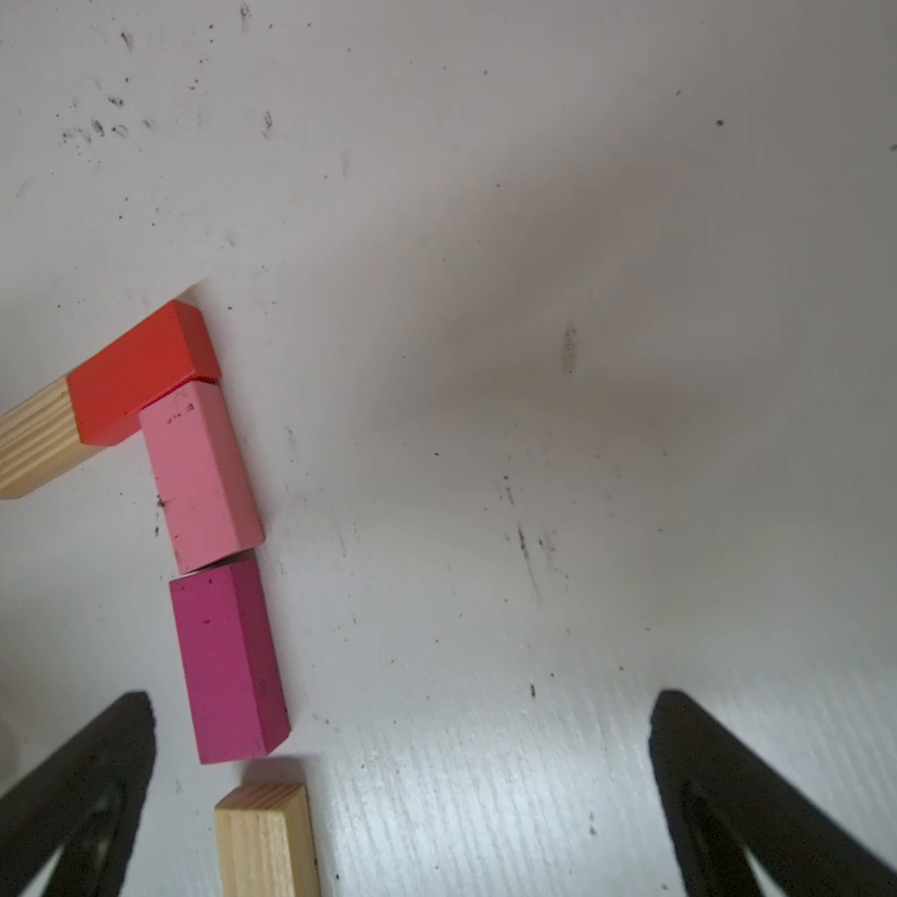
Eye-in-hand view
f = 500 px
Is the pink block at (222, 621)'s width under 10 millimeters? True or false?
false
